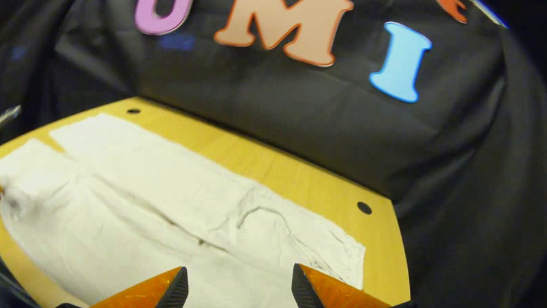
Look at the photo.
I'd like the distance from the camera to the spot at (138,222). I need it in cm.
~30.2 cm
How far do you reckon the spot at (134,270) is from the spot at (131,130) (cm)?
~47.6 cm
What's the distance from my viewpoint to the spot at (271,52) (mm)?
~572 mm
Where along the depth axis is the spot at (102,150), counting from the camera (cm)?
~42.7 cm
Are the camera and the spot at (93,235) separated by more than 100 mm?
Yes
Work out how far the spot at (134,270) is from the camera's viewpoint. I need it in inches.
~8.8 in
